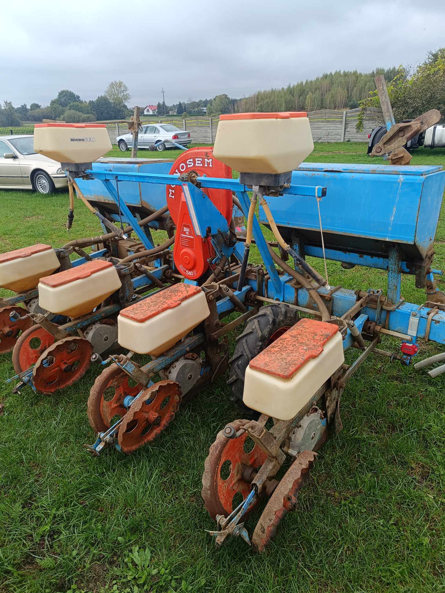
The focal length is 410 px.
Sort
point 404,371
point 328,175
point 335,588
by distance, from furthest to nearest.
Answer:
point 404,371, point 328,175, point 335,588

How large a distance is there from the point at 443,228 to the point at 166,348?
6061 millimetres

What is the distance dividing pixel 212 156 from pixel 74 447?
7.65ft

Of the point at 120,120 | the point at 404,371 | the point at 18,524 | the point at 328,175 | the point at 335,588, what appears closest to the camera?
the point at 335,588

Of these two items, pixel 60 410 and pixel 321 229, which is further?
pixel 60 410

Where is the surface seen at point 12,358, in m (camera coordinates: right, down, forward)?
(-1.75, 0.52, 3.45)

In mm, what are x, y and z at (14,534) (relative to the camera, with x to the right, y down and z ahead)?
(-1081, 1238, 2150)

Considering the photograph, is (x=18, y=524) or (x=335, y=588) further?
(x=18, y=524)

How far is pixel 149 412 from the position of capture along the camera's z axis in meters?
2.48

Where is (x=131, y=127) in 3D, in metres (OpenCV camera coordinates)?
(-1.29, -2.38, 5.85)

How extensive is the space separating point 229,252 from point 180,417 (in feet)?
4.50

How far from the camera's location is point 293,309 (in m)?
2.95

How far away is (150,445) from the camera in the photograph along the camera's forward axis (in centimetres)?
260

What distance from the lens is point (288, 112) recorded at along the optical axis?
2125mm

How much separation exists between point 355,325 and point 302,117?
1.23 m

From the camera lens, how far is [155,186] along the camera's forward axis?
14.4 ft

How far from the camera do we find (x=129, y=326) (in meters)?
2.38

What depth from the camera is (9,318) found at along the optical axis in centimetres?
361

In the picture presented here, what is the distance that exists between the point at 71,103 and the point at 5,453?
184 feet

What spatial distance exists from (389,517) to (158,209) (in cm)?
355

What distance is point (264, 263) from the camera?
2988 millimetres

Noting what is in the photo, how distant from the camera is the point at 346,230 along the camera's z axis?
2691 mm

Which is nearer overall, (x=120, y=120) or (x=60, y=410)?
(x=60, y=410)
